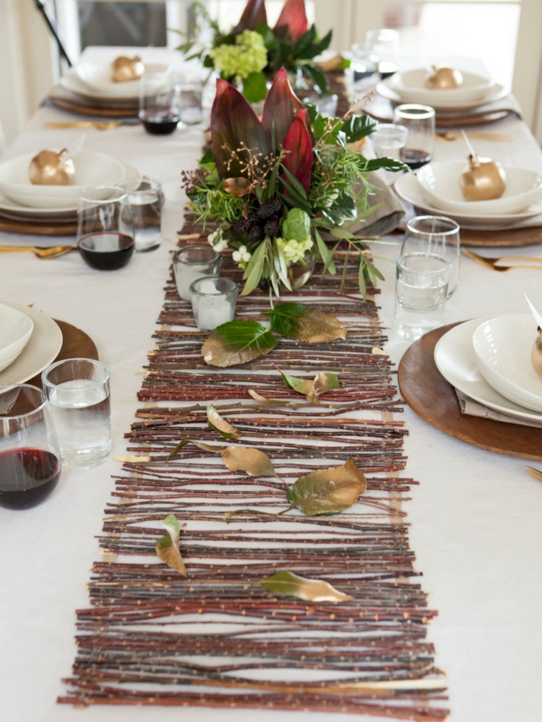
Q: What distance separates the twig table runner at (257, 542) from the camera? Answer in a sentence.
A: Measured from the camera, the twig table runner at (257, 542) is 1.22 m away.
Q: What distance separates the flower arrangement at (282, 183) from the camera? Answer in a sentence.
A: Along the camera's viewing axis, the flower arrangement at (282, 183) is 1.55 m out.
Q: Depth to the white dinner plate at (446, 105), please. Answer in a sentence.
A: The z-distance from the camera to the white dinner plate at (446, 105) is 2.39 m.
Q: Estimate the true distance between the flower arrangement at (282, 183) and the white dinner plate at (446, 105). Answer in a sentence.
A: The white dinner plate at (446, 105) lies at a distance from the flower arrangement at (282, 183) of about 0.94 m.
Q: From this vantage point, how far off is pixel (501, 182)? Answer in a sentence.
A: The distance between the lens and pixel (501, 182) is 1.84 m.
Q: For the white bowl at (437, 95) and pixel (177, 601), whose distance to the camera is larger? Answer in a sentence.
A: Between the white bowl at (437, 95) and pixel (177, 601), the one lying at greater depth is the white bowl at (437, 95).
Q: Find the distance between the clear drinking glass at (80, 409) and the camera. Answer in a sentence.
A: The clear drinking glass at (80, 409) has a depth from the camera of 1.29 m.
